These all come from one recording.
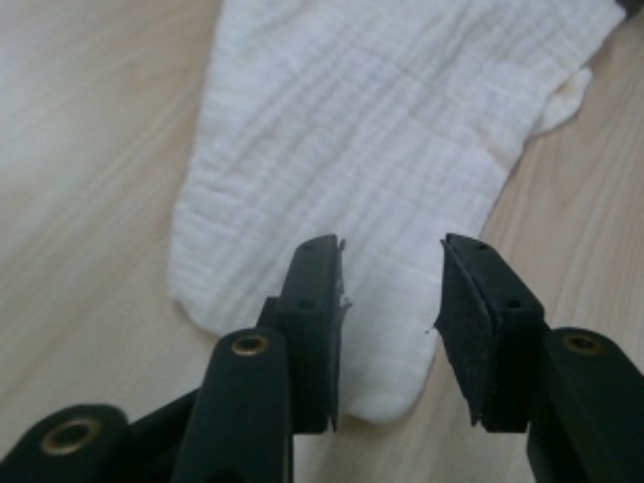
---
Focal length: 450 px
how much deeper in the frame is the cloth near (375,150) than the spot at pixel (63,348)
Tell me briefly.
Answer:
Looks like 4.4 cm.
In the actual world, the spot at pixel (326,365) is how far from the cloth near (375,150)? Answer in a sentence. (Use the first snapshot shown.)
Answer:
They're about 12.3 cm apart.
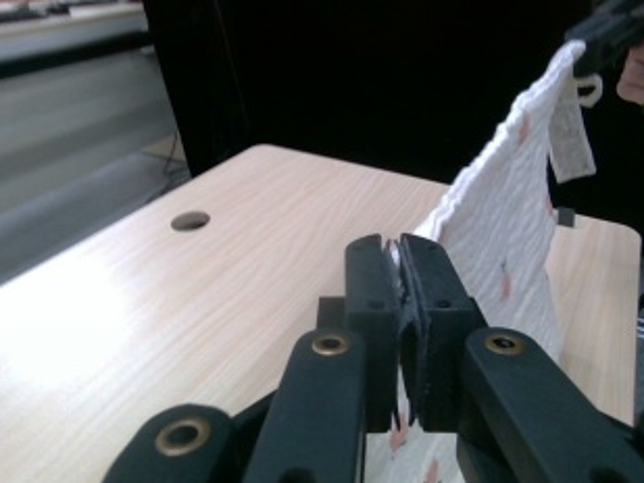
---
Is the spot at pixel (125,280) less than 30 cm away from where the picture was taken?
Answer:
no
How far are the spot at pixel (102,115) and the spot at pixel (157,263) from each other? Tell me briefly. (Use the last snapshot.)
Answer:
Approximately 132.2 cm.
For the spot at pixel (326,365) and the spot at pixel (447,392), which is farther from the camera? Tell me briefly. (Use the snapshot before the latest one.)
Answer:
the spot at pixel (447,392)
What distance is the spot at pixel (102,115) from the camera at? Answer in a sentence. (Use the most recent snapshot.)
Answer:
I'd say 162.4 cm.
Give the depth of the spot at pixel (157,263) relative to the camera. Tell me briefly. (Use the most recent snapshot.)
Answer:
Somewhere near 52.8 cm.
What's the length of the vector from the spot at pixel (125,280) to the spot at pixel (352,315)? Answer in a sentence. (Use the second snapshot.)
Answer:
They're about 48.0 cm apart.
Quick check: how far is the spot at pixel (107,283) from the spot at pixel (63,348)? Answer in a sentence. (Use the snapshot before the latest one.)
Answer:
My estimate is 2.3 cm.
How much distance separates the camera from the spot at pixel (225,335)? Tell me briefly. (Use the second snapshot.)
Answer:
42.9 cm.
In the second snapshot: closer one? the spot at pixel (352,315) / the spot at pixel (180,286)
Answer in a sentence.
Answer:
The spot at pixel (352,315) sits closer.
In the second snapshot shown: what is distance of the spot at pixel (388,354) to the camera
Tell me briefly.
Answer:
Approximately 8.0 cm.
